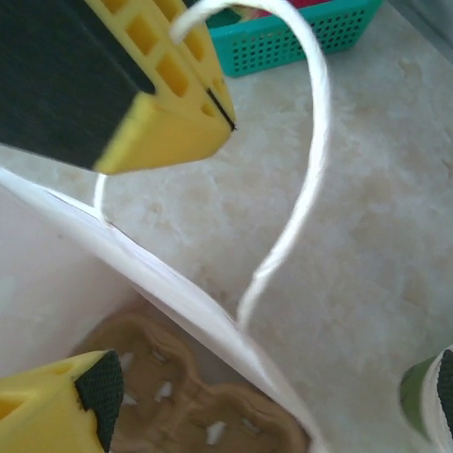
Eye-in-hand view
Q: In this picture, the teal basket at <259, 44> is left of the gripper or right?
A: Left
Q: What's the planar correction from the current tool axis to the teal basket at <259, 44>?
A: Left by 2.4 centimeters and up by 8.0 centimeters
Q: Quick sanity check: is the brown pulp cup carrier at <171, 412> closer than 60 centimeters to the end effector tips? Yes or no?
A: Yes
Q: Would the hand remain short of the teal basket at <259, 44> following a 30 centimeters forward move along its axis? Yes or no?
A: Yes
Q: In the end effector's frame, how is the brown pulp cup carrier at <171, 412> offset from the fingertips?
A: Left by 10.2 centimeters, down by 23.4 centimeters and forward by 17.0 centimeters
